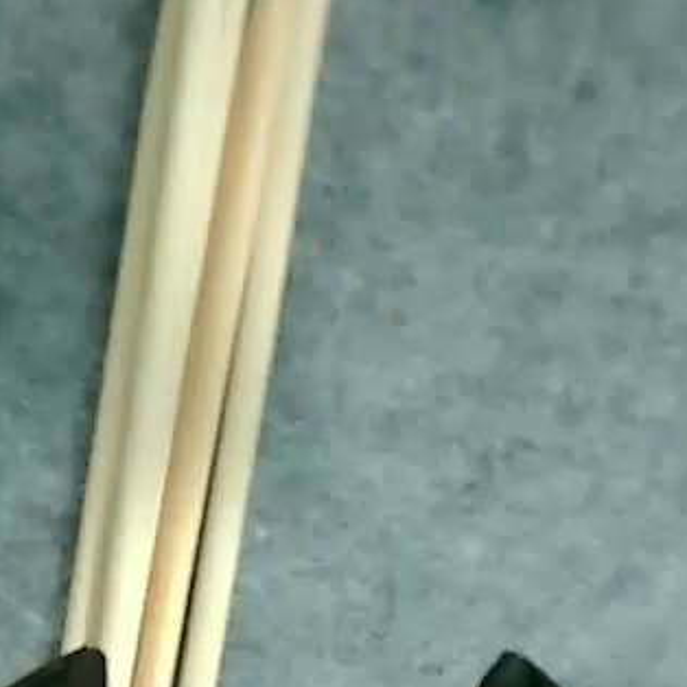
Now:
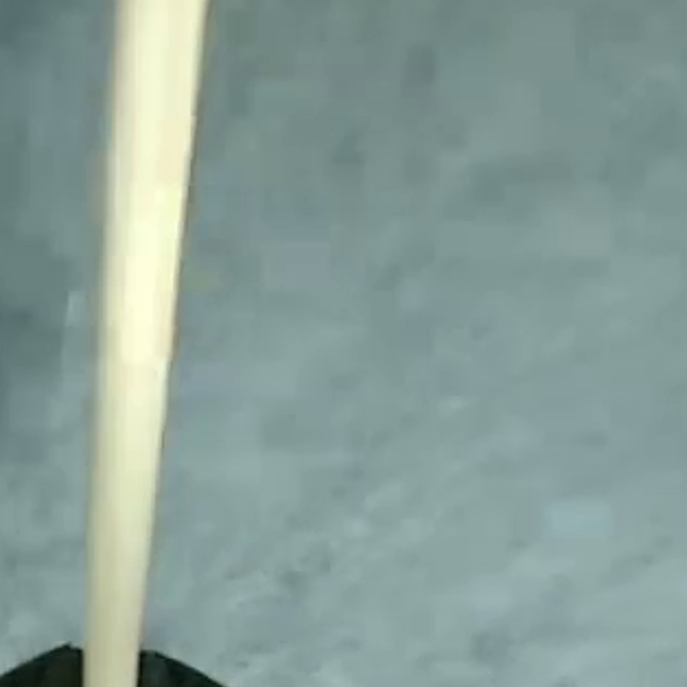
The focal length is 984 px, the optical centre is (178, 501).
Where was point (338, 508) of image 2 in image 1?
[451, 523]
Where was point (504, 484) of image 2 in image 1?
[625, 523]
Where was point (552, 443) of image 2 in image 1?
[683, 486]
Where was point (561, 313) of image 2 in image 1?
out of view
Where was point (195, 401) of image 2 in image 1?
[329, 382]
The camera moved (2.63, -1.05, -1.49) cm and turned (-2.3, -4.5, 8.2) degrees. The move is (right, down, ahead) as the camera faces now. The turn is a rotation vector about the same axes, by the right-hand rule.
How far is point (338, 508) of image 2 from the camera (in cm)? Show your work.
Match in image 1: (451, 523)
Lens distortion: small
Without the rotation = (451, 523) rotated by (2.3, 4.5, -8.2) degrees = (534, 438)
Parallax in x = 534 - 338 = 196 px
Pixels from centre = 534 - 178 = 356 px
Depth = (focal length * move right - pixels from centre * move ahead) / parallax = (984 * 2.63 - 356 * (-1.49)) / 196 = (2587.92 - (-530.44)) / 196 = 3118.36 / 196 = 15.9 cm
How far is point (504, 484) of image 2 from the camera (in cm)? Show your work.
Match in image 1: (625, 523)
Lens distortion: small
Without the rotation = (625, 523) rotated by (2.3, 4.5, -8.2) degrees = (718, 411)
Parallax in x = 718 - 504 = 214 px
Pixels from centre = 718 - 178 = 540 px
Depth = (focal length * move right - pixels from centre * move ahead) / parallax = (984 * 2.63 - 540 * (-1.49)) / 214 = (2587.92 - (-804.6)) / 214 = 3392.52 / 214 = 15.9 cm
